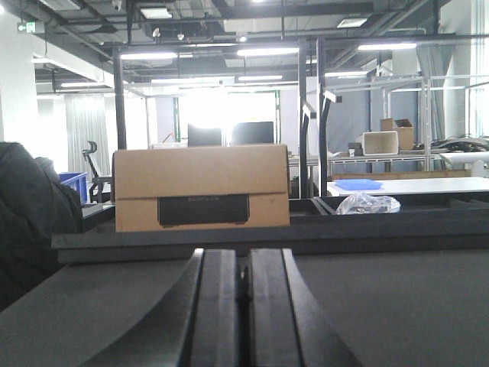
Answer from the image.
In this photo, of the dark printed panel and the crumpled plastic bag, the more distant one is the crumpled plastic bag.
